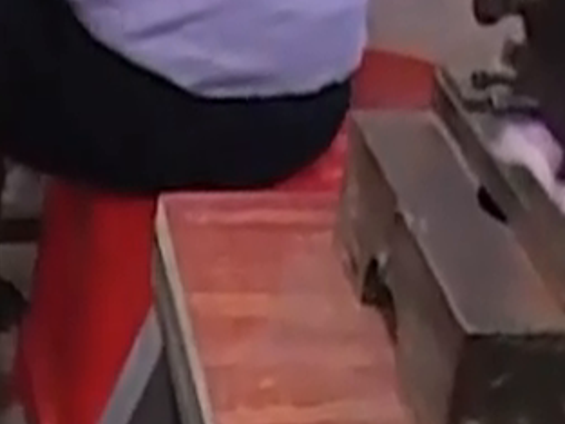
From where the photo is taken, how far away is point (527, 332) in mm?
624

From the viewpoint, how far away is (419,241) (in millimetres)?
690

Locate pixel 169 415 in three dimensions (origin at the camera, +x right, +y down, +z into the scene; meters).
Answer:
(-0.069, 0.124, 0.870)

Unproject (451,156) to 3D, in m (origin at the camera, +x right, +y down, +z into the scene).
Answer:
(0.086, -0.028, 0.756)

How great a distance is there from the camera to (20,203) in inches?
73.24

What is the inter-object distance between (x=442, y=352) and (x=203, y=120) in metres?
0.681

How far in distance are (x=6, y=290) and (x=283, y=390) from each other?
3.893 feet

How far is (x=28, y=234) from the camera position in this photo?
1.806m

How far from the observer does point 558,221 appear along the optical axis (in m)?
0.683

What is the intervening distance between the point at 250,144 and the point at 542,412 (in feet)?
2.365

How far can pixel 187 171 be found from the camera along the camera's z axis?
1327 mm

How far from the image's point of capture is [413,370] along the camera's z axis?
674 millimetres

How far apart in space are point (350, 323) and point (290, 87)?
54.7 centimetres

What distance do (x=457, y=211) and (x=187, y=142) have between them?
61.2cm

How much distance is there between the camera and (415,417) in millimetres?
670

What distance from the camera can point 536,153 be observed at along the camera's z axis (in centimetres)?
74.5

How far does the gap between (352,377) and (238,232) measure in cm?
14.6

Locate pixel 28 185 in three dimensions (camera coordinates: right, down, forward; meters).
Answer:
(-0.331, -0.035, 1.840)
